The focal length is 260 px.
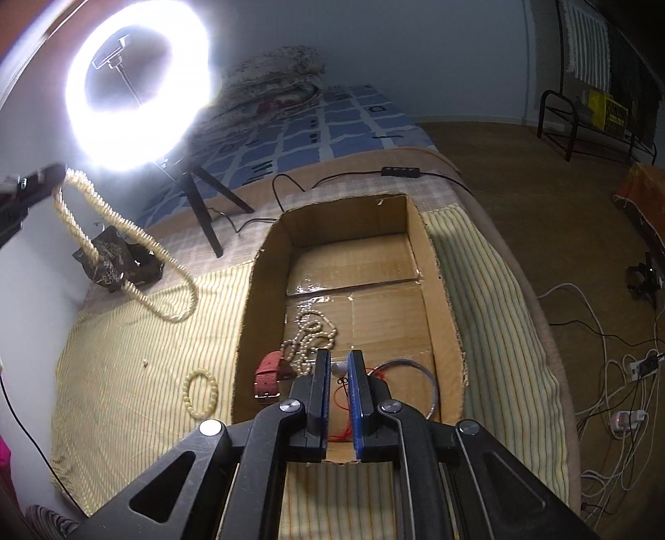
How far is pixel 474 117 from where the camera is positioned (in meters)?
1.251

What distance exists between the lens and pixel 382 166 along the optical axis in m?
0.444

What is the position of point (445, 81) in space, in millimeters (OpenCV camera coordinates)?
(689, -1287, 1081)

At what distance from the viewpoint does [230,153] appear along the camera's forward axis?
2.497 feet

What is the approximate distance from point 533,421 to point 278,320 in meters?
0.285

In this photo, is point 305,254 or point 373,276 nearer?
point 373,276

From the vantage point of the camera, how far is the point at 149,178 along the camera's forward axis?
0.790m

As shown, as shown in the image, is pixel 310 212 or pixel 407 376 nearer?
pixel 407 376

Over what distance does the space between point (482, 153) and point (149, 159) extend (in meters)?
1.371

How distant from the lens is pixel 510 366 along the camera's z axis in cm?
19.6

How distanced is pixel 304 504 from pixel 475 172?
1.220 metres

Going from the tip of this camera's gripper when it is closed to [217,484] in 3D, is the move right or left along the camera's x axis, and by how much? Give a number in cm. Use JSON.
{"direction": "left", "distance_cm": 3.1}

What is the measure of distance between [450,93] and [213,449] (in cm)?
185.2

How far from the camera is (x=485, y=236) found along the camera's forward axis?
307mm

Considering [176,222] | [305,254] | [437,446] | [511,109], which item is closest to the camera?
[437,446]

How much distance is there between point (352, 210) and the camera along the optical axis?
0.977 ft

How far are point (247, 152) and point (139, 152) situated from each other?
0.513 m

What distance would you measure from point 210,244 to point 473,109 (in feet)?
5.882

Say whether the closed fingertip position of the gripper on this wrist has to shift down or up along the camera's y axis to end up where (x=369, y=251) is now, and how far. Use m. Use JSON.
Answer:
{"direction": "up", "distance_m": 0.082}

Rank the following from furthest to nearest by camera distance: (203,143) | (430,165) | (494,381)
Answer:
(203,143) > (430,165) > (494,381)

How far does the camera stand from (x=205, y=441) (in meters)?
0.054

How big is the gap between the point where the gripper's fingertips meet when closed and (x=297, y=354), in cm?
13.6

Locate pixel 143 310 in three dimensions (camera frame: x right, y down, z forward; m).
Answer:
(-0.346, 0.039, 0.366)

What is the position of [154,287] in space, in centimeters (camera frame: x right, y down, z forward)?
(-34.3, -0.2, 39.9)

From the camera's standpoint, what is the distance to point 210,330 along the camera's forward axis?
306 millimetres

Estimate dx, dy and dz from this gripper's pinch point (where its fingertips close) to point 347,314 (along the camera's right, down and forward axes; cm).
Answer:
(1.2, -0.9, 14.0)
